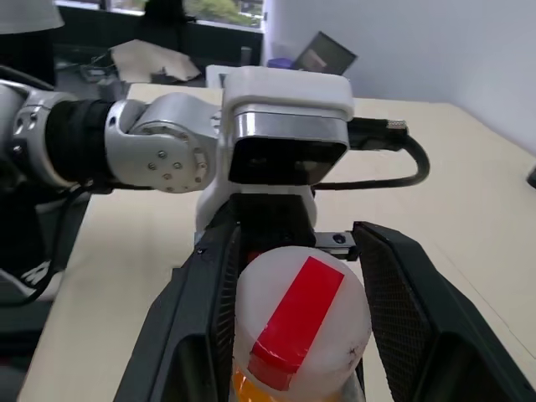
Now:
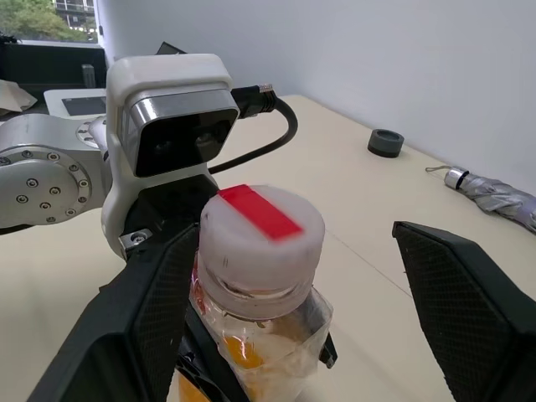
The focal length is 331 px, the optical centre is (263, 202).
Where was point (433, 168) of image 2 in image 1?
out of view
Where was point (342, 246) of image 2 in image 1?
hidden
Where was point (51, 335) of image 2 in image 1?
[150, 281]
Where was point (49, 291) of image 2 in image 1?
[159, 243]
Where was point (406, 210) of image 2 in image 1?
out of view
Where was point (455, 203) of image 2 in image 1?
out of view
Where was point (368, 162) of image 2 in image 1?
[522, 199]
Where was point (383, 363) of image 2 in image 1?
out of view
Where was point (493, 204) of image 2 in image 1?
out of view
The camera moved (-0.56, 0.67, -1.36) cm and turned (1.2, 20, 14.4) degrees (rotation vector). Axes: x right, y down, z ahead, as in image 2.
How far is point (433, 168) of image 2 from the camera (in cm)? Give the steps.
In image 1: out of view, so can't triangulate
Estimated depth ~ 63.0 cm
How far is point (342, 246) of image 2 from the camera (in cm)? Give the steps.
In image 1: hidden, so can't triangulate
Estimated depth ~ 39.4 cm
